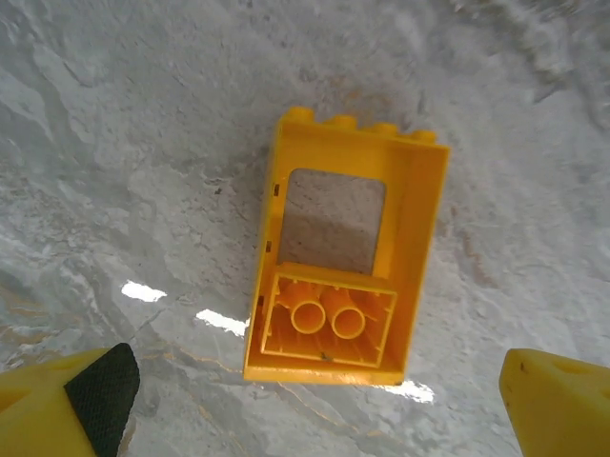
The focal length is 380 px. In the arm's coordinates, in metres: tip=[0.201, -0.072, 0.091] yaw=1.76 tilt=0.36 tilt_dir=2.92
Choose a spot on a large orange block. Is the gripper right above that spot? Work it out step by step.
Large orange block: at (328, 328)
Where the gripper would land: (295, 306)
Offset right in the image ~ 0.014 m
Offset up in the image ~ -0.012 m
Image right, in the arm's axes = (cos(yaw), sin(yaw)) = (cos(1.76), sin(1.76)) = (-0.188, 0.982)
Image up, in the arm's axes = (-sin(yaw), cos(yaw)) = (-0.982, -0.188)
Move = offset right * image right + offset up * image up = 0.014 * (-0.188, 0.982) + (-0.012) * (-0.982, -0.188) = (0.009, 0.016) m
New position = tip + move = (0.201, -0.072) + (0.009, 0.016) = (0.210, -0.056) m
Distance to move = sqrt(0.009**2 + 0.016**2) = 0.018 m
Lined up (within 0.02 m)? 0.018 < 0.02, so yes
